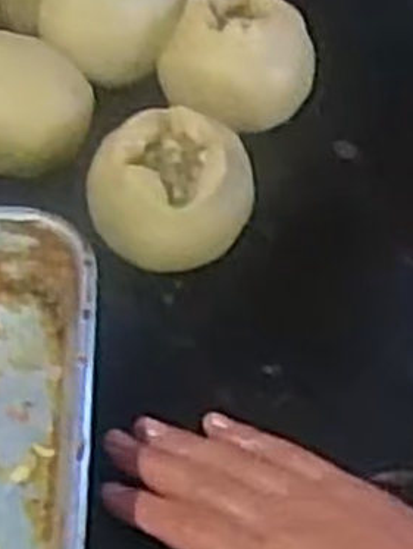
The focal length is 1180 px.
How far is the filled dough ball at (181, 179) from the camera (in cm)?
56.6
